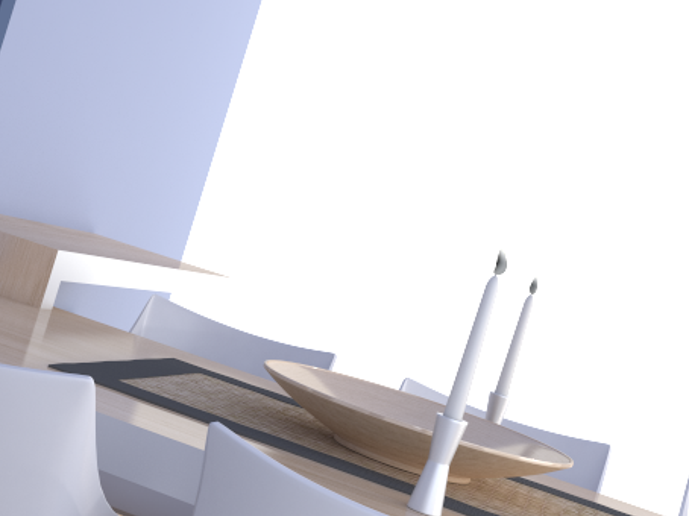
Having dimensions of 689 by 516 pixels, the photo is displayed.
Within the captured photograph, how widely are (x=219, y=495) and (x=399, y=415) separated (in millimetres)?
928

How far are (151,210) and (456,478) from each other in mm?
2554

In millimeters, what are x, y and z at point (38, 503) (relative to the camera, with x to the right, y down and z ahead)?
(-332, 266, 1450)

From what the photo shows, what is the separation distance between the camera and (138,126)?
4.09 metres

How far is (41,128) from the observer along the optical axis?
11.3 feet

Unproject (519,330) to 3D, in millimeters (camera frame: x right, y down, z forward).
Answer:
(313, 129, 2461)

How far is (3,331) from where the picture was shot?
2.14 meters

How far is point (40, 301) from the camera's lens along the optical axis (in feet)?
8.68

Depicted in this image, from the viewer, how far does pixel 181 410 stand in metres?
1.89

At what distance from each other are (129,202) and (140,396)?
2380mm

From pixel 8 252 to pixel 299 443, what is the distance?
985 millimetres

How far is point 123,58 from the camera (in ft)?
12.5

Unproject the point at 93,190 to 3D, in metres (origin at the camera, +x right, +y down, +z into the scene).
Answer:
(-0.74, -0.20, 3.90)

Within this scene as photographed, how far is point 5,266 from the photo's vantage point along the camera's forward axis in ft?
8.73

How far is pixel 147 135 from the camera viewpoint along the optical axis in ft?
13.7

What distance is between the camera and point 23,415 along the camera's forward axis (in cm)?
142

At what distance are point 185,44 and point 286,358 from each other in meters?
1.65
